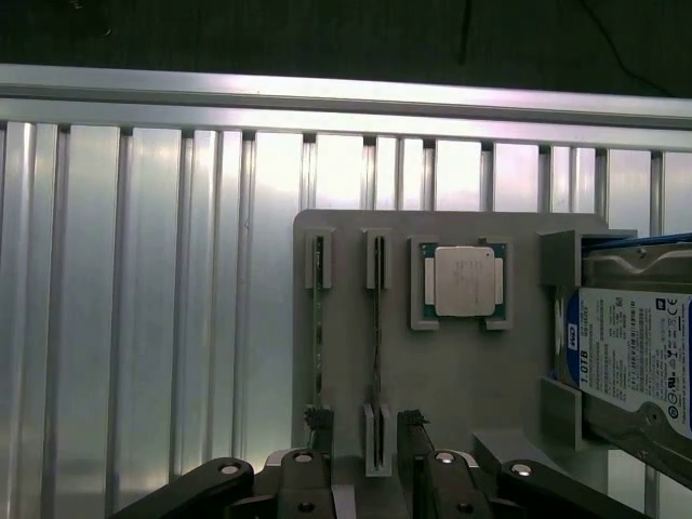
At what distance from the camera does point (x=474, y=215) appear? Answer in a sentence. I'd estimate 27.8 cm.
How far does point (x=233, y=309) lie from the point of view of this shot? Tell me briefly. Approximately 27.5 cm.
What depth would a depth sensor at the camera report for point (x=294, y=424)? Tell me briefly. Somewhere near 27.1 cm.
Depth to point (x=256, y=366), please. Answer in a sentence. It's roughly 27.3 cm from the lens.
